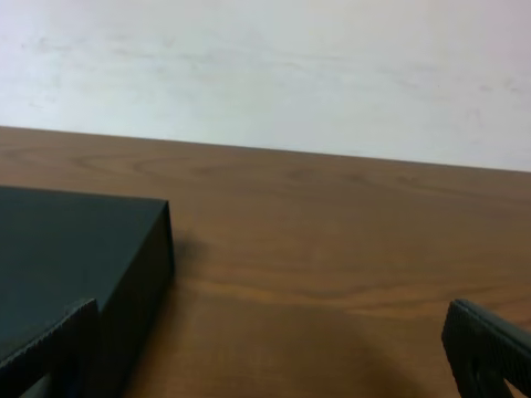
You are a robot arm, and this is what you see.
Which way is the container at pixel <19, 265> from the fingertips, left or right, and how far? (in centimetres) A rough figure will do. Write numbers in words. Answer: Left: seventeen centimetres
How far does the hand have to reach forward to get level with the container at pixel <19, 265>? (in centimetres) A rough figure will do. Write numbers in words. Answer: Twelve centimetres
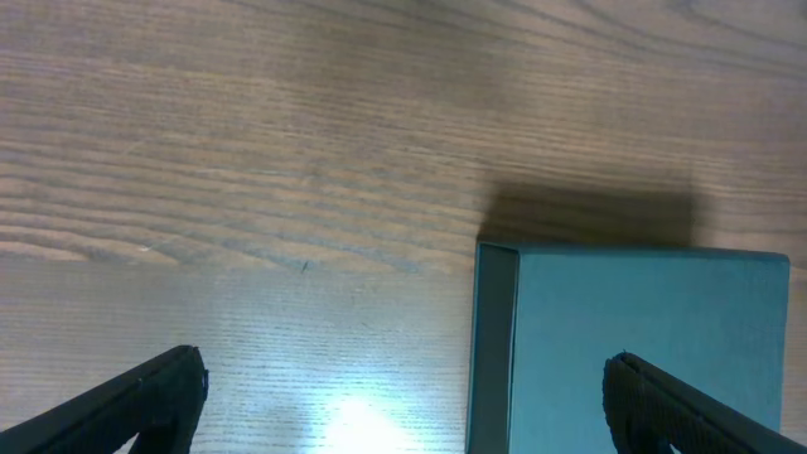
Which way is the container at pixel <631, 341> from the fingertips, left or right, and how far? (in centimetres) A rough figure will do. Write numbers in words. Answer: Right: fourteen centimetres
How far does the hand have to reach forward to get level with the container at pixel <631, 341>? (in centimetres) A rough figure will do. Write numbers in words. Answer: Thirteen centimetres
